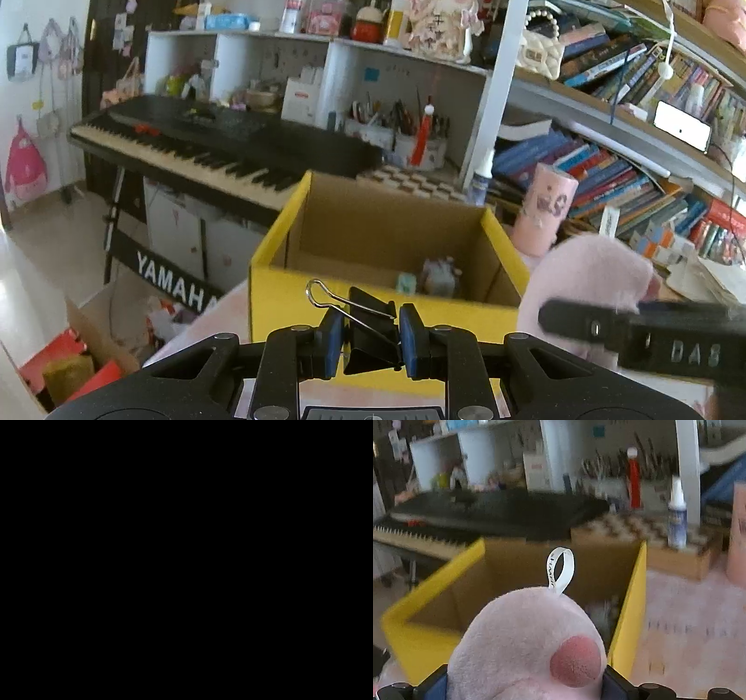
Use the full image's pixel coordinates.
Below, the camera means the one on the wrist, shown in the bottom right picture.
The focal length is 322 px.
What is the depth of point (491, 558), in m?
0.472
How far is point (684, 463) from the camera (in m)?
0.532
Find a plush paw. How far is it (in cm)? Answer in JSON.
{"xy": [532, 682], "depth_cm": 10.8}
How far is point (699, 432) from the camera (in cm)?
61.0
